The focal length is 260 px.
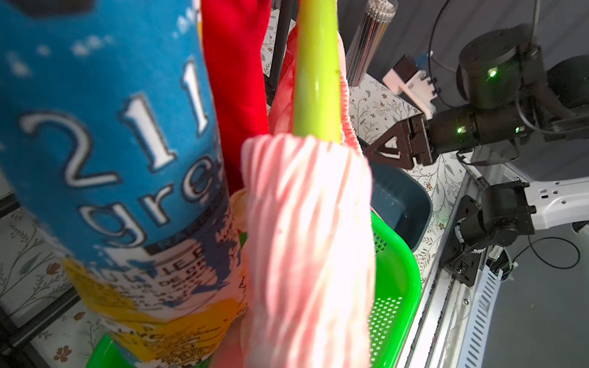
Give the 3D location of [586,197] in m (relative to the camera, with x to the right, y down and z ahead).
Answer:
(0.431, 0.019, 0.363)

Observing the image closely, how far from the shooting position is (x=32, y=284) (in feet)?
1.174

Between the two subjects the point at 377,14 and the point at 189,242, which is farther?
the point at 377,14

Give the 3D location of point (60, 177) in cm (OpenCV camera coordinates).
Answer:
(-5.4, -0.2, 6.3)

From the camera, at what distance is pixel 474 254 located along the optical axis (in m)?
0.514

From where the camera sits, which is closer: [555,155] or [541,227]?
[541,227]

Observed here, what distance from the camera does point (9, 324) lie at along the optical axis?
1.070 ft

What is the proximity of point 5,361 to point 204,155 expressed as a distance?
1.297 ft

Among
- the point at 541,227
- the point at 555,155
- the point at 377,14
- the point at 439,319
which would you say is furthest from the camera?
the point at 555,155

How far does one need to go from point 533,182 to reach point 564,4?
0.339 metres

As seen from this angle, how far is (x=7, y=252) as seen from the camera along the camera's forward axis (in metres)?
0.368

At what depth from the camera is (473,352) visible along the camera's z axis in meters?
0.433

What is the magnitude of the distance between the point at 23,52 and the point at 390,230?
0.415m

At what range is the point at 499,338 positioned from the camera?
0.453 m

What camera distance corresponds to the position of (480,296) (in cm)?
48.4

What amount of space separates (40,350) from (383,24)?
76.1 centimetres

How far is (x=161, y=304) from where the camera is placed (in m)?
0.104

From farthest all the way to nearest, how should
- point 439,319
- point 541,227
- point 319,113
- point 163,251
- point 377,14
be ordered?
1. point 377,14
2. point 439,319
3. point 541,227
4. point 163,251
5. point 319,113

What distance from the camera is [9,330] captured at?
1.048 feet

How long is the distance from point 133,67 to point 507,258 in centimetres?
70.5

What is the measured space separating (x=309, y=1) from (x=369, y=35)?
59.9 centimetres

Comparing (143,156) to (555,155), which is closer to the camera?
(143,156)

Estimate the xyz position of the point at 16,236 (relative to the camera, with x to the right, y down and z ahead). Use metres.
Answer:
(-0.382, 0.068, 0.379)
